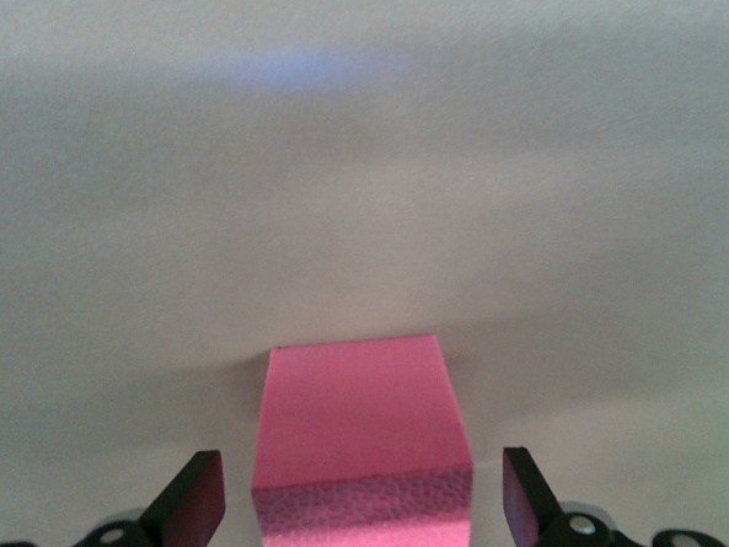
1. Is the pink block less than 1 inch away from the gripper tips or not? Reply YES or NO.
NO.
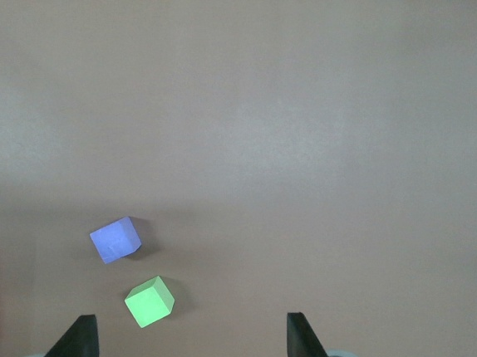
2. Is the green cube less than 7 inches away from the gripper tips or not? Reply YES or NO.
NO.
